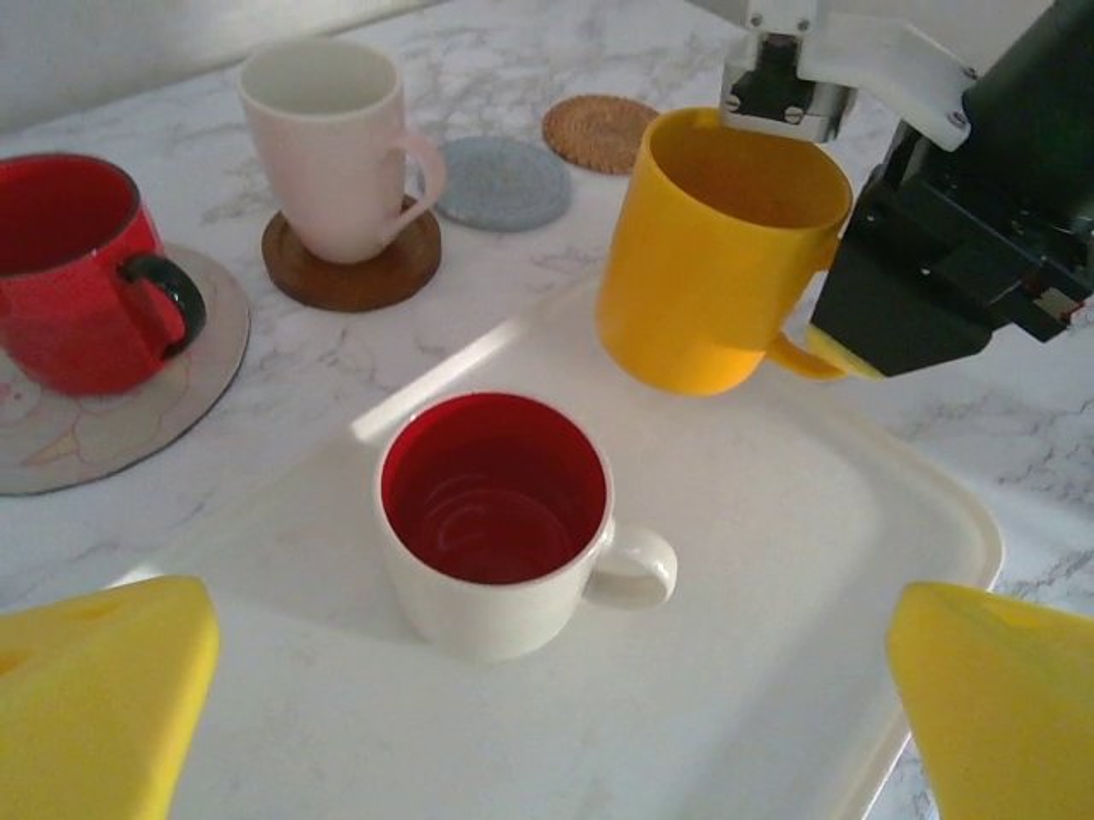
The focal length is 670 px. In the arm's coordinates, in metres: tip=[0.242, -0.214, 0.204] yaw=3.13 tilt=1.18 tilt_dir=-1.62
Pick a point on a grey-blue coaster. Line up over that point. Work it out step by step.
Grey-blue coaster: pixel (501, 183)
Going straight down, the gripper lands at: (502, 804)
Offset right in the image: about -0.023 m
Offset up in the image: about 0.377 m
Image right, in the arm's axes = (cos(yaw), sin(yaw)) = (cos(3.13), sin(3.13)) = (-1.000, 0.012)
Image up, in the arm's axes = (-sin(yaw), cos(yaw)) = (-0.012, -1.000)
Move = offset right * image right + offset up * image up = -0.023 * (-1.000, 0.012) + 0.377 * (-0.012, -1.000) = (0.018, -0.377) m
Goal = tip + move = (0.242, -0.214) + (0.018, -0.377) = (0.260, -0.591) m
Distance to move = sqrt(0.018^2 + (-0.377)^2) = 0.377 m
Lined up before the move (within 0.02 m)? 0.377 >= 0.02, so no
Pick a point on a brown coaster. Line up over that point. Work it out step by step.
Brown coaster: pixel (351, 274)
Going straight down, the gripper lands at: (502, 804)
Offset right in the image: about -0.106 m
Offset up in the image: about 0.270 m
Image right, in the arm's axes = (cos(yaw), sin(yaw)) = (cos(3.13), sin(3.13)) = (-1.000, 0.012)
Image up, in the arm's axes = (-sin(yaw), cos(yaw)) = (-0.012, -1.000)
Move = offset right * image right + offset up * image up = -0.106 * (-1.000, 0.012) + 0.270 * (-0.012, -1.000) = (0.103, -0.271) m
Goal = tip + move = (0.242, -0.214) + (0.103, -0.271) = (0.345, -0.485) m
Distance to move = sqrt(0.103^2 + (-0.271)^2) = 0.290 m
Lined up before the move (within 0.02 m)? 0.290 >= 0.02, so no
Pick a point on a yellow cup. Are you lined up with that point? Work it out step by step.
Yellow cup: pixel (727, 248)
Going straight down, the gripper lands at: (502, 804)
Offset right in the image: about 0.063 m
Offset up in the image: about 0.150 m
Image right, in the arm's axes = (cos(yaw), sin(yaw)) = (cos(3.13), sin(3.13)) = (-1.000, 0.012)
Image up, in the arm's axes = (-sin(yaw), cos(yaw)) = (-0.012, -1.000)
Move = offset right * image right + offset up * image up = 0.063 * (-1.000, 0.012) + 0.150 * (-0.012, -1.000) = (-0.065, -0.149) m
Goal = tip + move = (0.242, -0.214) + (-0.065, -0.149) = (0.177, -0.363) m
Distance to move = sqrt((-0.065)^2 + (-0.149)^2) = 0.163 m
Lined up (within 0.02 m)? 0.163 >= 0.02, so no
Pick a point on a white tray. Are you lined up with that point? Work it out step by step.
White tray: pixel (804, 564)
Going straight down, the gripper lands at: (502, 804)
Offset right in the image: about 0.137 m
Offset up in the image: about 0.103 m
Image right, in the arm's axes = (cos(yaw), sin(yaw)) = (cos(3.13), sin(3.13)) = (-1.000, 0.012)
Image up, in the arm's axes = (-sin(yaw), cos(yaw)) = (-0.012, -1.000)
Move = offset right * image right + offset up * image up = 0.137 * (-1.000, 0.012) + 0.103 * (-0.012, -1.000) = (-0.138, -0.101) m
Goal = tip + move = (0.242, -0.214) + (-0.138, -0.101) = (0.104, -0.315) m
Distance to move = sqrt((-0.138)^2 + (-0.101)^2) = 0.171 m
Lined up (within 0.02 m)? 0.171 >= 0.02, so no
